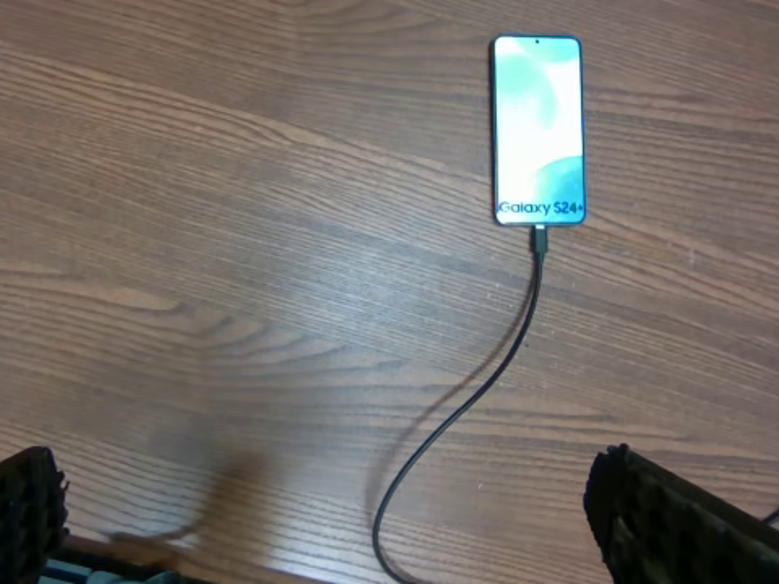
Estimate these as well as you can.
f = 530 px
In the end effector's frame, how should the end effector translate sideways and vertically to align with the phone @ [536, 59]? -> Right: 0.180 metres, then up: 0.055 metres
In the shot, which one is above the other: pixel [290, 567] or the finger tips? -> The finger tips
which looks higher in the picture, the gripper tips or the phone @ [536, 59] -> The phone @ [536, 59]
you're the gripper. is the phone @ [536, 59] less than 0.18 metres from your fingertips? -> No
